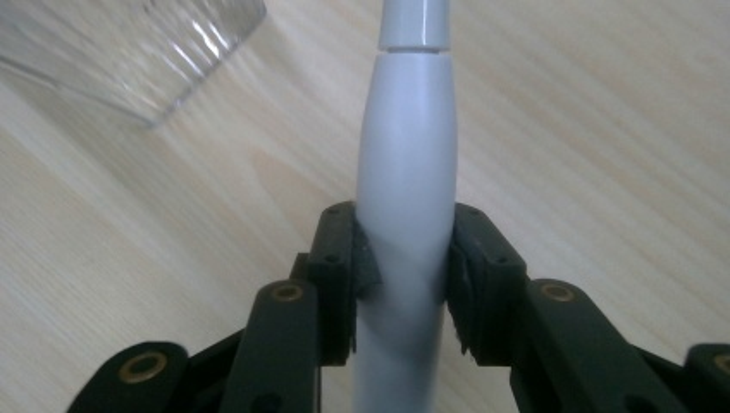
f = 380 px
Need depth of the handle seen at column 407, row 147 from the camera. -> 8.2 cm
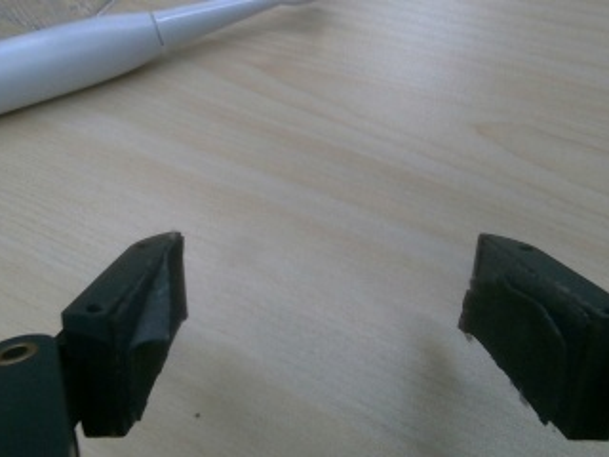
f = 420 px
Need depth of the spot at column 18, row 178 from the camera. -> 15.0 cm
